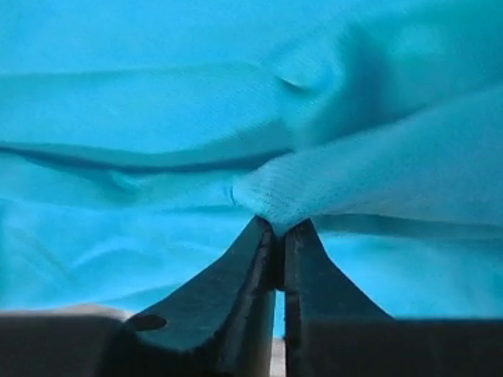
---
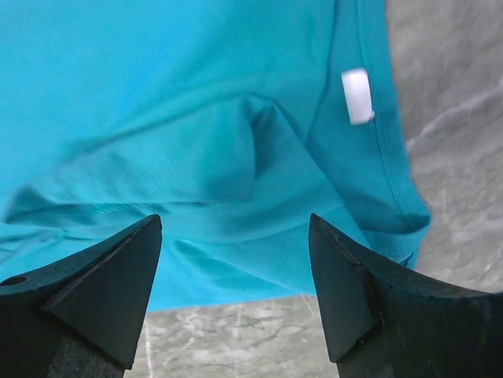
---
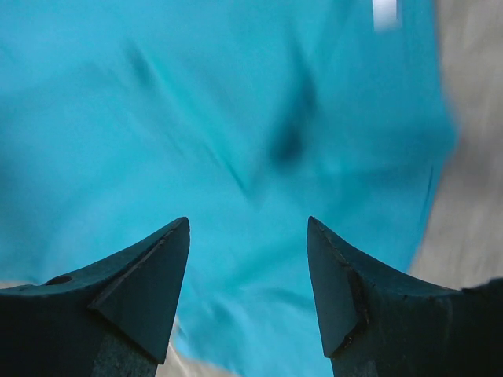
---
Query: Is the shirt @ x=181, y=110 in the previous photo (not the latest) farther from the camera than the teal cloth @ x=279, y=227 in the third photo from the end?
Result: yes
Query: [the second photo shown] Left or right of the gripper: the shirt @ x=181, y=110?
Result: left
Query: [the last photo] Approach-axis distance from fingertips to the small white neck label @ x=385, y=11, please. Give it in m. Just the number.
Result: 0.086
